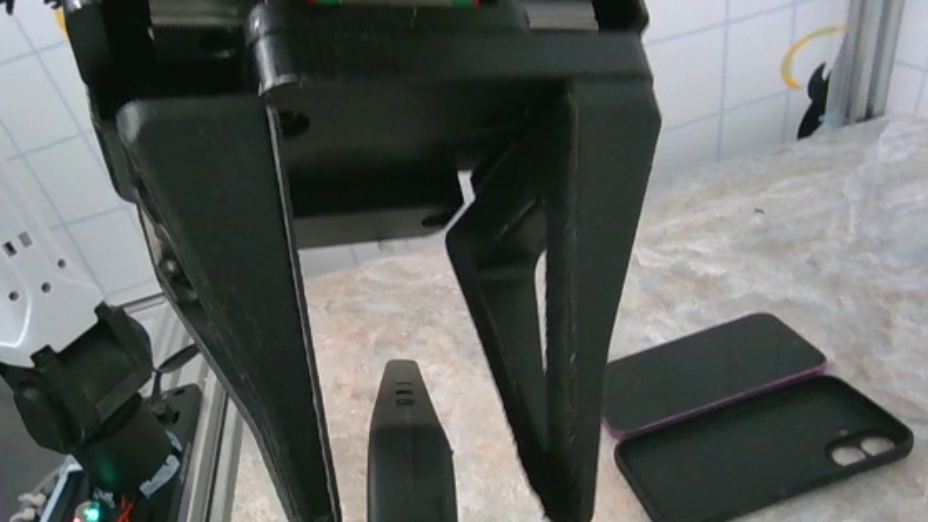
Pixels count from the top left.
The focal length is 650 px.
1. What would the phone case seen at 700,472 measure tip to tip in cm? Just the number.
15.1
2. Tell me the distance from the viewpoint to the phone case seen at 700,472. In cm, please. Just the number.
37.7
